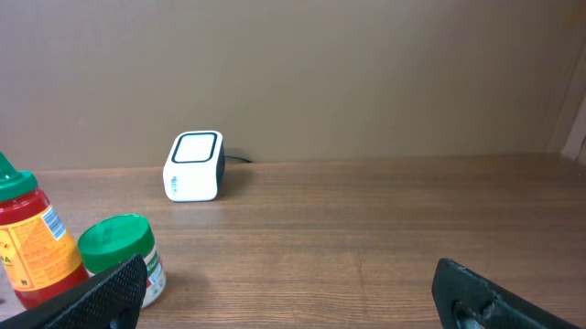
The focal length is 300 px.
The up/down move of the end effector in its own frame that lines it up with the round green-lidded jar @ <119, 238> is 11.5 centimeters down.
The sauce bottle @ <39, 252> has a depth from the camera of 27.2 centimeters.
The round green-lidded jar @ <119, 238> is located 25.9 centimeters from the end effector's fingertips.
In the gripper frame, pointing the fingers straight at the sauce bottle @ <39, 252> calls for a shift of 23.2 centimeters left and 11.7 centimeters down.
